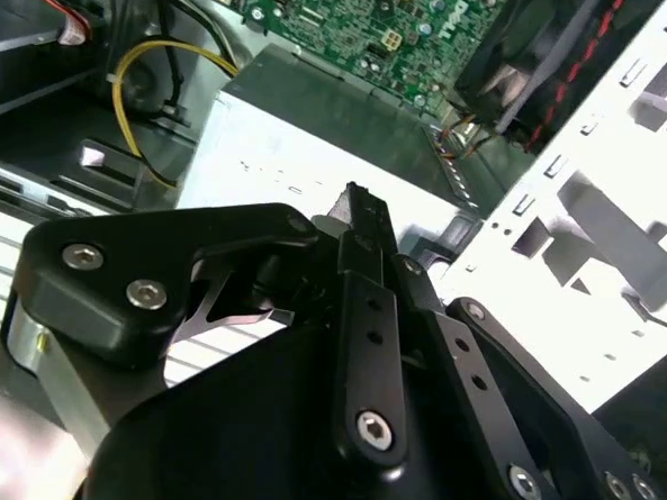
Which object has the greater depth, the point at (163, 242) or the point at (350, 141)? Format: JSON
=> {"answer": "point at (350, 141)"}
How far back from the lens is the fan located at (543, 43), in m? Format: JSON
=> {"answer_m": 0.199}
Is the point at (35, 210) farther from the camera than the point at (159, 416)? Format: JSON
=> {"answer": true}
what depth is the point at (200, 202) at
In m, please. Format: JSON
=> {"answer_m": 0.226}
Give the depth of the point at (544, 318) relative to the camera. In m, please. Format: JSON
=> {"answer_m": 0.465}
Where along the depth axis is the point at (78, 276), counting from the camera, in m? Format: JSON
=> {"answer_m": 0.071}
